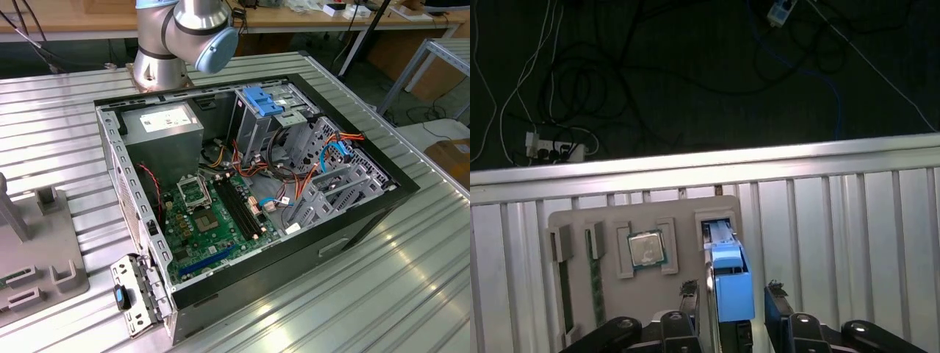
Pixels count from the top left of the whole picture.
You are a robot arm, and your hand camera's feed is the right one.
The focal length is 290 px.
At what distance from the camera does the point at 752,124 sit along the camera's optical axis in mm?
1134

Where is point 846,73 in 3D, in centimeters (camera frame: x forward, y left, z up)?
(113.5, -55.8, 42.0)

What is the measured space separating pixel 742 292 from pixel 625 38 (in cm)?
119.0

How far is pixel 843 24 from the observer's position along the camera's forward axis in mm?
1132

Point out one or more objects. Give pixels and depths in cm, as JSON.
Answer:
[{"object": "disk", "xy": [731, 283], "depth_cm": 16.2}, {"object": "ribbed metal table", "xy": [837, 221], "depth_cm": 32.1}, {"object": "green memory stick", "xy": [596, 291], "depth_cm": 29.7}, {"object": "grey holder", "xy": [639, 221], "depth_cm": 31.0}, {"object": "square processor chip", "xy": [647, 248], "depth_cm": 30.1}]

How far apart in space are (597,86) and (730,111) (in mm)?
526

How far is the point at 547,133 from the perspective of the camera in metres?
1.141

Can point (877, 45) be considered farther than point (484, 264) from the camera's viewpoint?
Yes

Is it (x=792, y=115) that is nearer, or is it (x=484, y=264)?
(x=484, y=264)

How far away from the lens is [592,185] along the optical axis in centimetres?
31.9

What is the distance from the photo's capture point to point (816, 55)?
1133 millimetres

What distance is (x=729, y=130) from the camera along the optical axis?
113.3cm

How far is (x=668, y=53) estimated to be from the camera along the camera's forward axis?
3.691 ft

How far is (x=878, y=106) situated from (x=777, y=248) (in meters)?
1.083

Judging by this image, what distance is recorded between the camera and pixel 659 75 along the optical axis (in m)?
1.127

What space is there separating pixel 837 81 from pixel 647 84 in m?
0.747

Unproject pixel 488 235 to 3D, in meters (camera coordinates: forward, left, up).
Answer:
(0.316, 0.239, -0.060)
